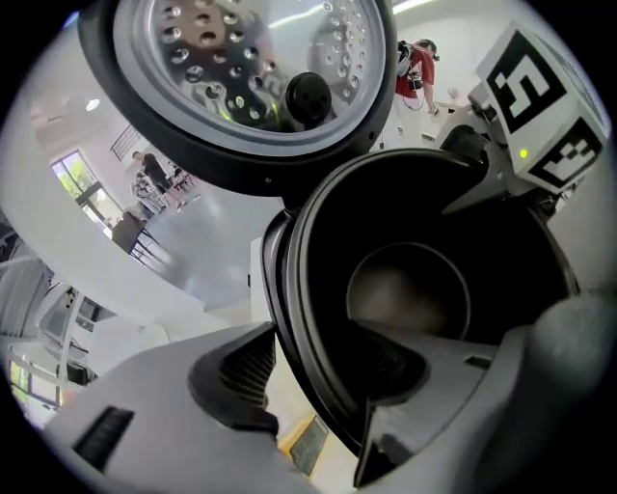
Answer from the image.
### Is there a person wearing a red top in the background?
Yes, there is.

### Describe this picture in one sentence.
A wide-angle wrist view shows gripper fingers at the rim of a dark round pot with a dimpled metal lid raised above it, in a bright white room with people in the background.

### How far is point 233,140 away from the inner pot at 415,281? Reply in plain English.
About 24.7 cm.

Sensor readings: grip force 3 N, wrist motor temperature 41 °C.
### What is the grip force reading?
The grip force reading is 3 N.

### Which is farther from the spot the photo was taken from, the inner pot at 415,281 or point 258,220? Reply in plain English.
I'd go with point 258,220.

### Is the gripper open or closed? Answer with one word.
Open

